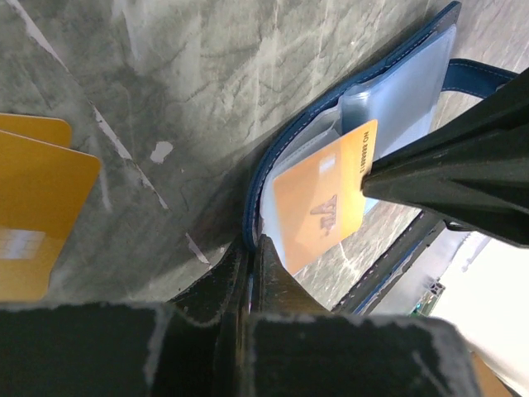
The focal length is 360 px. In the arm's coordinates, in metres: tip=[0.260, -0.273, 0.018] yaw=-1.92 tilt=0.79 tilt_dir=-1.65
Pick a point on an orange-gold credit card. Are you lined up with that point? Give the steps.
Orange-gold credit card: pixel (319, 198)
Spot straight below the gripper: (241, 230)
Gap right in the image ≈ 0.035 m
Gap up in the image ≈ 0.005 m
Image right, in the arm's axes = (cos(yaw), sin(yaw)) = (cos(-1.92), sin(-1.92)) = (-0.342, -0.940)
Image up, in the arm's axes = (-sin(yaw), cos(yaw)) = (0.940, -0.342)
Move = gap right × image right + gap up × image up = 0.035 × (-0.342, -0.940) + 0.005 × (0.940, -0.342) = (-0.007, -0.035) m
Goal = tip + move = (0.260, -0.273) + (-0.007, -0.035) = (0.253, -0.308) m
Distance to move = √((-0.007)² + (-0.035)²) = 0.036 m
Lined up (within 0.02 m)? 0.036 ≥ 0.02, so no
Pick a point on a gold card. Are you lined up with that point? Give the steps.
Gold card: pixel (7, 184)
Spot straight below the gripper: (241, 230)
Gap right in the image ≈ -0.067 m
Gap up in the image ≈ 0.061 m
Image right, in the arm's axes = (cos(yaw), sin(yaw)) = (cos(-1.92), sin(-1.92)) = (-0.342, -0.940)
Image up, in the arm's axes = (-sin(yaw), cos(yaw)) = (0.940, -0.342)
Move = gap right × image right + gap up × image up = -0.067 × (-0.342, -0.940) + 0.061 × (0.940, -0.342) = (0.080, 0.042) m
Goal = tip + move = (0.260, -0.273) + (0.080, 0.042) = (0.340, -0.231) m
Distance to move = √(0.080² + 0.042²) = 0.090 m
Lined up (within 0.02 m)? 0.090 ≥ 0.02, so no
